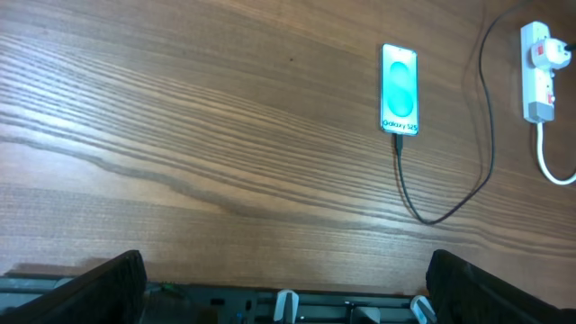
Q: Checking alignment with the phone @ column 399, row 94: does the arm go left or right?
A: right
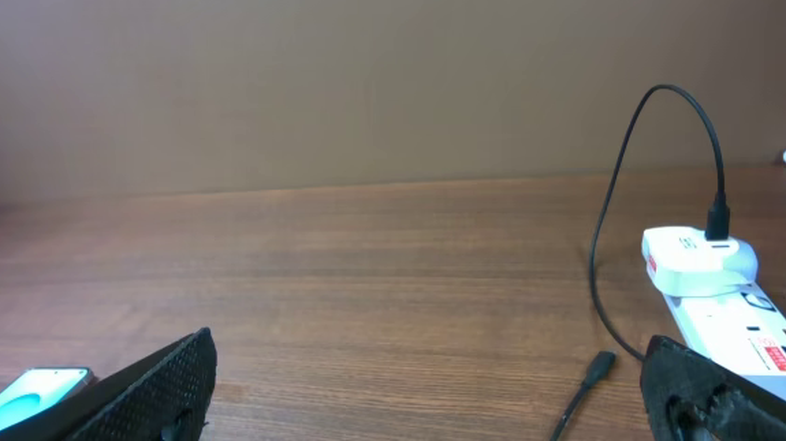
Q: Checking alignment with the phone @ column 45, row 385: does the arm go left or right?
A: left
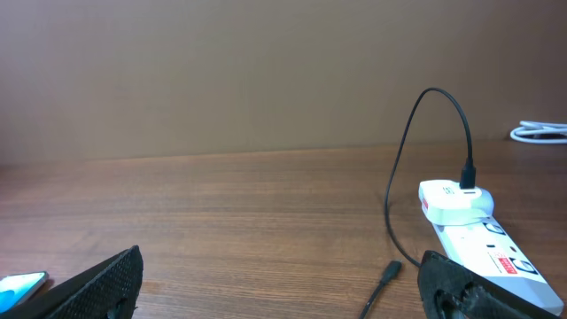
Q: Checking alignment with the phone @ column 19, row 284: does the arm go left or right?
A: left
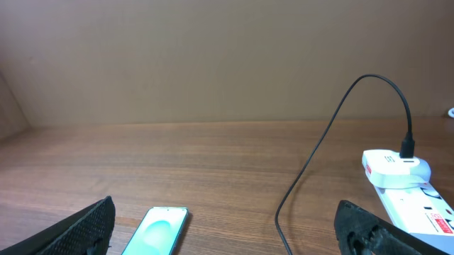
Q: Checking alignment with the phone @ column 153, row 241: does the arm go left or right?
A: left
